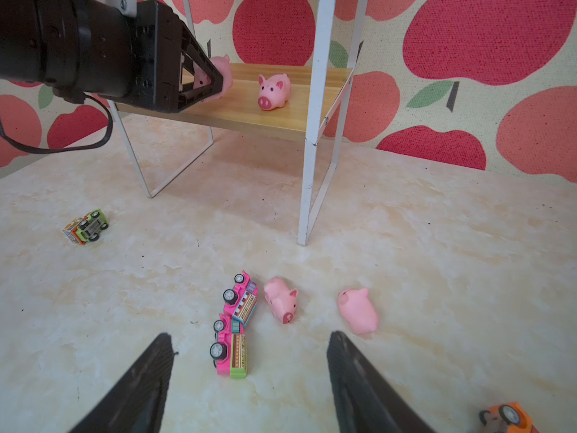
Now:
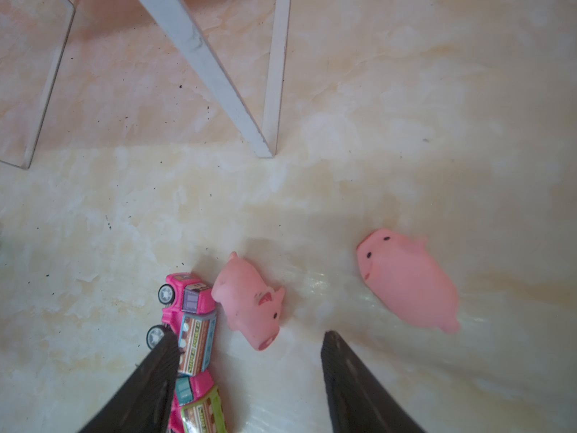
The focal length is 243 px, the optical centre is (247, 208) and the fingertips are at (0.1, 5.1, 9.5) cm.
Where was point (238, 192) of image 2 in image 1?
[282, 255]
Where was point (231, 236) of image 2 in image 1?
[273, 273]
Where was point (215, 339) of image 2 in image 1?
[252, 318]
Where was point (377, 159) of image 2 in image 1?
[354, 265]
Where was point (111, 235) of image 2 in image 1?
[197, 250]
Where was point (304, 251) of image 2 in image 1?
[311, 292]
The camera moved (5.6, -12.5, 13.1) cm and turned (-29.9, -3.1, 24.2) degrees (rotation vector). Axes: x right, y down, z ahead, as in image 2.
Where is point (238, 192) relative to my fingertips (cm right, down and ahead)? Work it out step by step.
Same point in image 1: (282, 255)
Lens distortion: small, but non-square pixels can throw off triangulation
Depth by eye: about 17.8 cm
Right of the camera = (x - centre x) * depth / focal length = (238 - 247) * 17.8 / 243 = -0.7 cm
Down from the camera = (y - centre y) * depth / focal length = (192 - 208) * 17.8 / 243 = -1.2 cm
From the fingertips = (right, down, depth) - fingertips = (-0.7, -1.2, 17.8) - (0.1, 5.1, 9.5) = (-0.8, -6.3, 8.3) cm
Between the fingers? no
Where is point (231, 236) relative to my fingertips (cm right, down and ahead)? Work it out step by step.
Same point in image 1: (273, 273)
Lens distortion: small
Without the rotation = (273, 273) rotated by (29.9, 3.1, -24.2) degrees = (284, 127)
Disparity in y = 127 - 236 = -109 px
Pixels from centre = 127 - 208 = -81 px
Depth = (focal length * move down - pixels from centre * move ahead) / disparity = (243 * (-12.5) - (-81) * 13.1) / (-109) = (-3037.5 - (-1061.1)) / (-109) = -1976.4 / (-109) = 18.1 cm
Right of the camera = (x - centre x) * depth / focal length = (231 - 247) * 18.1 / 243 = -1.2 cm
Down from the camera = (y - centre y) * depth / focal length = (236 - 208) * 18.1 / 243 = 2.1 cm
From the fingertips = (right, down, depth) - fingertips = (-1.2, 2.1, 18.1) - (0.1, 5.1, 9.5) = (-1.3, -3.0, 8.6) cm
Between the fingers? no
